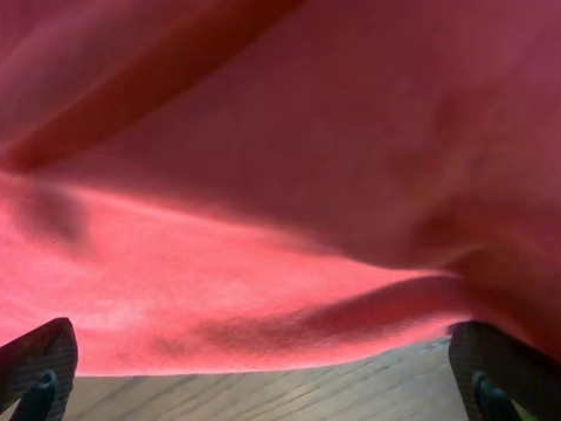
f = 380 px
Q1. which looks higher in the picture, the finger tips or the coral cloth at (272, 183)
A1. The coral cloth at (272, 183)

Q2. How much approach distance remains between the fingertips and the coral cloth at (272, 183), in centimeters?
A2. Approximately 1.4 centimeters

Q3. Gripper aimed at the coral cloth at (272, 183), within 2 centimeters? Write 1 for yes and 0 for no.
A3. 0

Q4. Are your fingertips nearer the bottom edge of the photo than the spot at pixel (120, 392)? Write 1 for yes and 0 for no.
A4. 0

